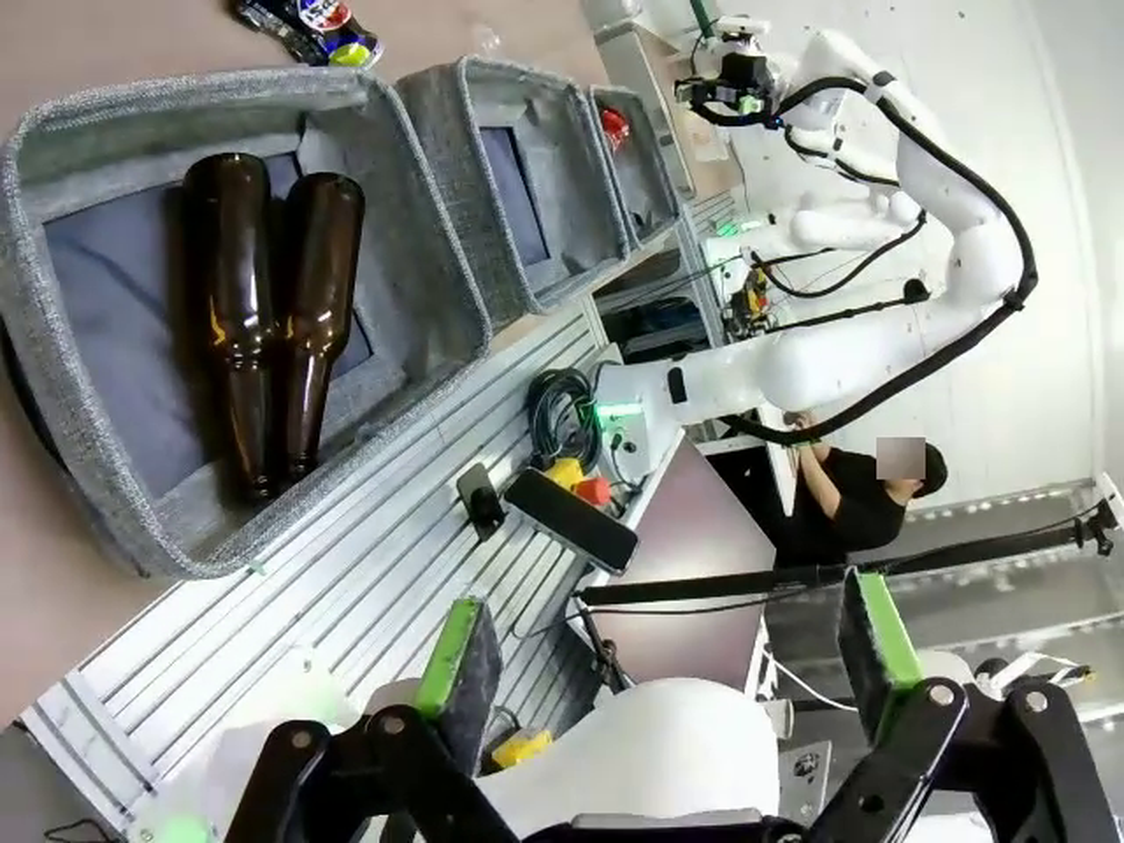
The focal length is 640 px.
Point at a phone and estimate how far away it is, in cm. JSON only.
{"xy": [564, 517], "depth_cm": 72.3}
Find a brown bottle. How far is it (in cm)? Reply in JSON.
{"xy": [223, 185], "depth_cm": 29.8}
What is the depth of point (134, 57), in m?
0.287
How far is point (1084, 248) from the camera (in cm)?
264.9
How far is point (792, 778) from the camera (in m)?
0.946
